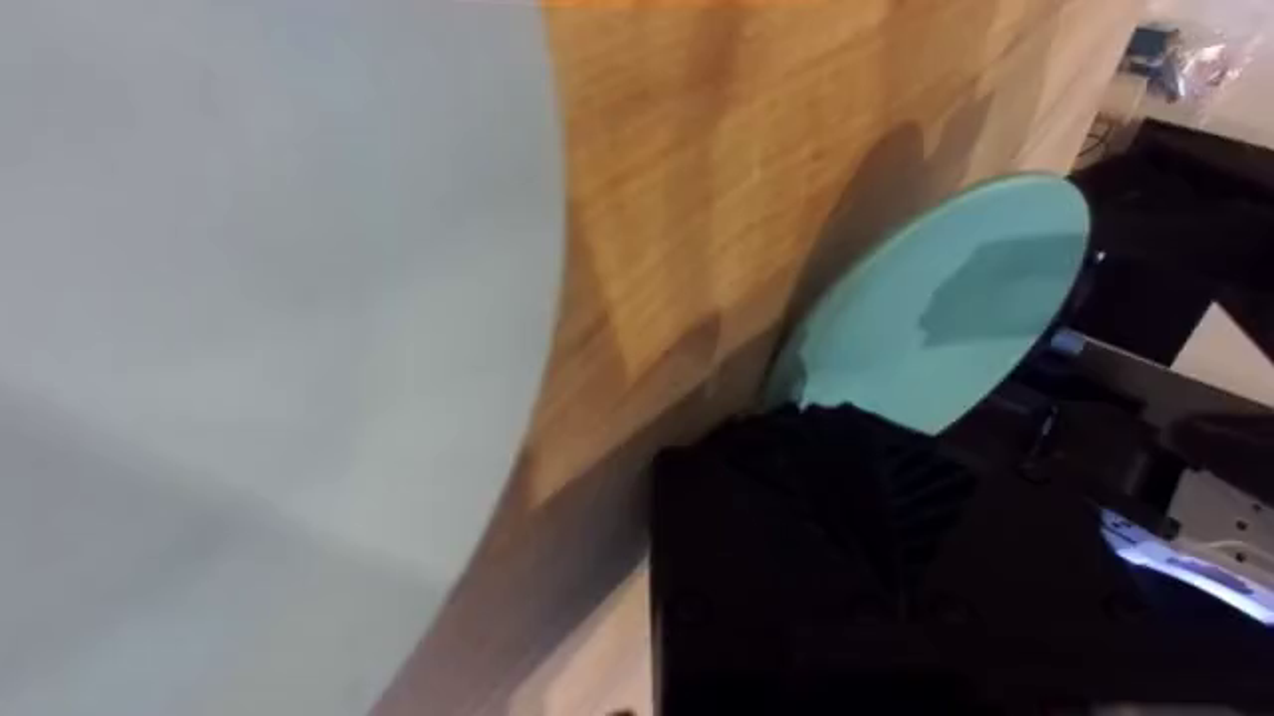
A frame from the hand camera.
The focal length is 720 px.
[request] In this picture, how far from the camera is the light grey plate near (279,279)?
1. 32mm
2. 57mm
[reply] 2. 57mm
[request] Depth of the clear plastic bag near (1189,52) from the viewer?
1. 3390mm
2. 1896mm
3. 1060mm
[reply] 2. 1896mm
